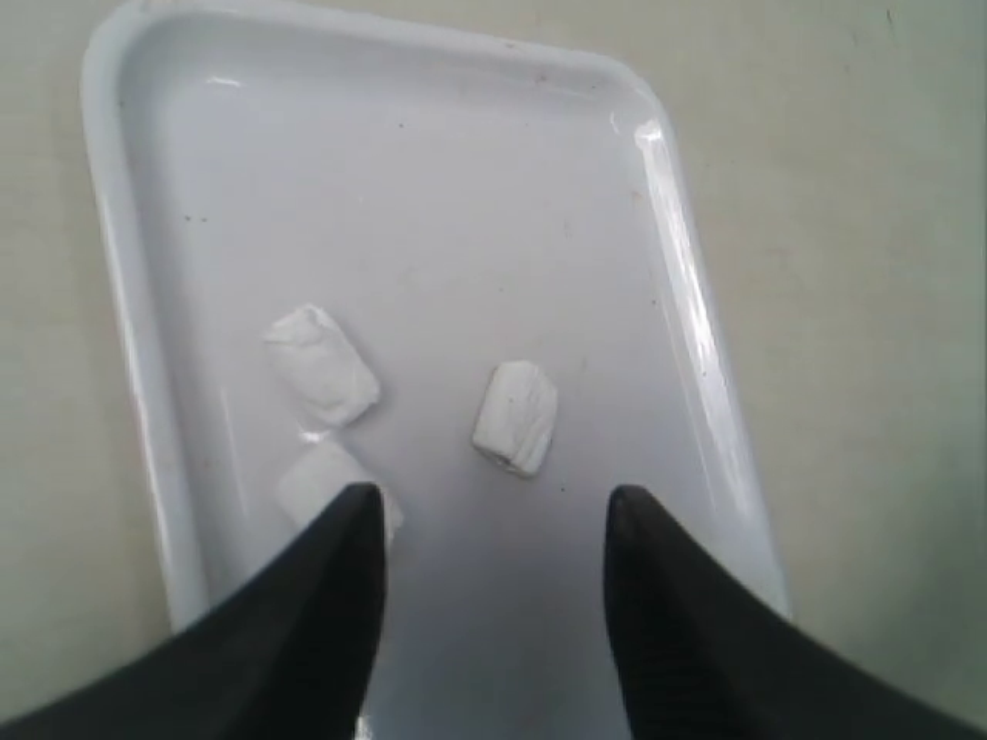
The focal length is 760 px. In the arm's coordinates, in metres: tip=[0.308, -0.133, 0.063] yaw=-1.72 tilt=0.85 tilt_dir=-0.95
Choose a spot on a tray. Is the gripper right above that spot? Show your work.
Tray: at (694, 322)
Where the gripper would land: (302, 520)
Error right in the image: about 0.143 m
Error up in the image: about 0.064 m
Image right, in the arm's axes = (cos(yaw), sin(yaw)) = (cos(-1.72), sin(-1.72)) = (-0.149, -0.989)
Image up, in the arm's axes = (-sin(yaw), cos(yaw)) = (0.989, -0.149)
Move = error right * image right + error up * image up = 0.143 * (-0.149, -0.989) + 0.064 * (0.989, -0.149) = (0.042, -0.151) m
New position = tip + move = (0.308, -0.133) + (0.042, -0.151) = (0.350, -0.284) m
Distance to move = sqrt(0.042^2 + (-0.151)^2) = 0.157 m
Lined up (within 0.02 m)? 0.157 >= 0.02, so no
